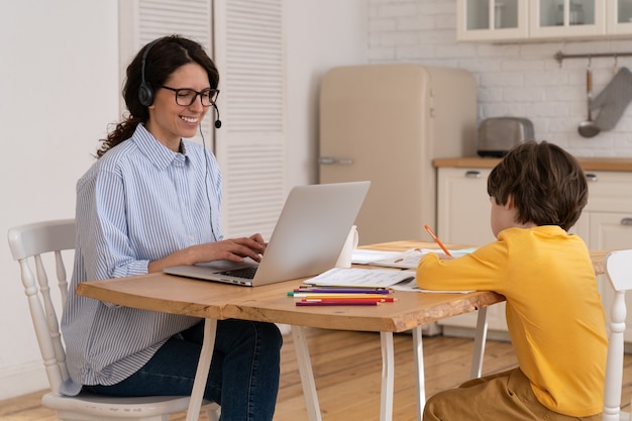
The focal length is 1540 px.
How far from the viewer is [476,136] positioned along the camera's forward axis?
826 centimetres

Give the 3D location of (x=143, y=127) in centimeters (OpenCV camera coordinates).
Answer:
(-43, -20, 381)

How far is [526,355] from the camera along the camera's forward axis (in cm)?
328

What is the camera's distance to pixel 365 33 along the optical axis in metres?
8.78

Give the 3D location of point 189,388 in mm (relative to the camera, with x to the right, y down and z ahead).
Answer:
(-282, 395, 3429)

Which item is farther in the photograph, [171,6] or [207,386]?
[171,6]

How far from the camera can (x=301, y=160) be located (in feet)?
26.4

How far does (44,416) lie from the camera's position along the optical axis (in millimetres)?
5519

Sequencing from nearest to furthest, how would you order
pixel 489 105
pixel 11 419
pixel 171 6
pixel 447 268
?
pixel 447 268 < pixel 11 419 < pixel 171 6 < pixel 489 105

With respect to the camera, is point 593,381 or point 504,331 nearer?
point 593,381

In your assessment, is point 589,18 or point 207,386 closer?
point 207,386

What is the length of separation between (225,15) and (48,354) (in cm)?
374

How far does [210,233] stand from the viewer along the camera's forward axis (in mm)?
4015

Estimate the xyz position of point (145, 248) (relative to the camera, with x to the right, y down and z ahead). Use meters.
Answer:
(-0.40, 0.09, 3.66)

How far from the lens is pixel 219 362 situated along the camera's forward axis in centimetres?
349

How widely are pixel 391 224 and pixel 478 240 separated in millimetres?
484

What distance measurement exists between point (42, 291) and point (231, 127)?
3599 mm

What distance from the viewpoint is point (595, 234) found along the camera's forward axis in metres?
7.03

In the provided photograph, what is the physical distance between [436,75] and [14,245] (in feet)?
14.4

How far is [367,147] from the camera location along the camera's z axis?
7.76 metres

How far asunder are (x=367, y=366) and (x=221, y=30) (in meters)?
1.68

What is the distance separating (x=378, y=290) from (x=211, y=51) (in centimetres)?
408

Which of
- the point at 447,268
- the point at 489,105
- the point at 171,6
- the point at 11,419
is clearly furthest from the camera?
the point at 489,105
